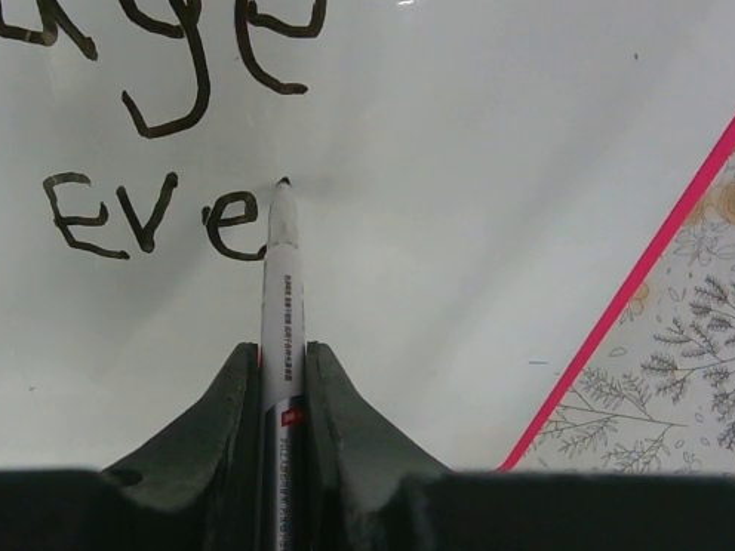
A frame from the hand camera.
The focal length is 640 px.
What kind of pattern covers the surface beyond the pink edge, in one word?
Floral

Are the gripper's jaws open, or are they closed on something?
The gripper is closed around a pen.

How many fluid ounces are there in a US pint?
16 fluid ounces

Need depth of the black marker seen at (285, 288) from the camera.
0.146 meters

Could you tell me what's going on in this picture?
A dark gripper is holding a white pen over a glossy white board with large handwritten letters in dark ink. The board has a bright pink edge, and beyond it is a pale surface decorated with plants.

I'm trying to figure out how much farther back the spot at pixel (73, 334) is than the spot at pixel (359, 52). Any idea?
0.047 meters

